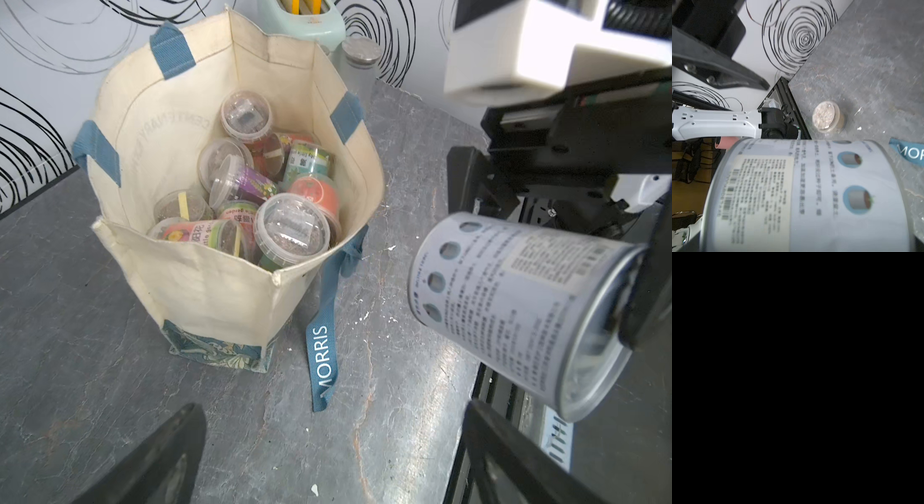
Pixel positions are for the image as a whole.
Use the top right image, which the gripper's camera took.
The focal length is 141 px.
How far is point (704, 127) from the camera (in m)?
0.330
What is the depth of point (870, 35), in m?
0.404
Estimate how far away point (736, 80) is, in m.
0.120
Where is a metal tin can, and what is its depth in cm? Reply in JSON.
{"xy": [802, 196], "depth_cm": 5.9}
